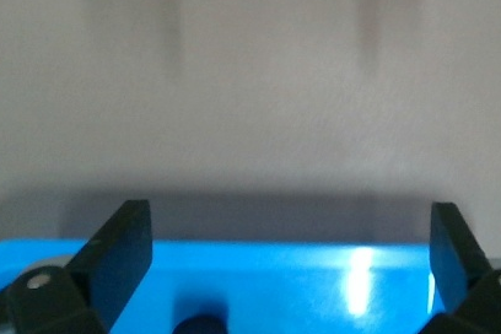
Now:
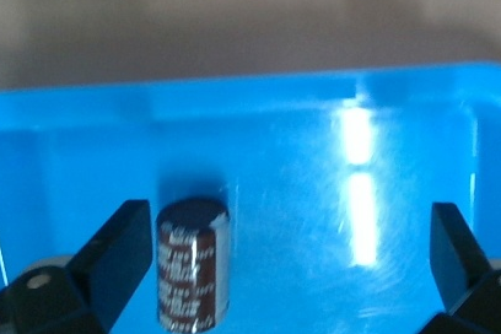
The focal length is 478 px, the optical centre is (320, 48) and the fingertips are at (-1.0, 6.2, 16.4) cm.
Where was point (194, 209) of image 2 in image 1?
[202, 327]
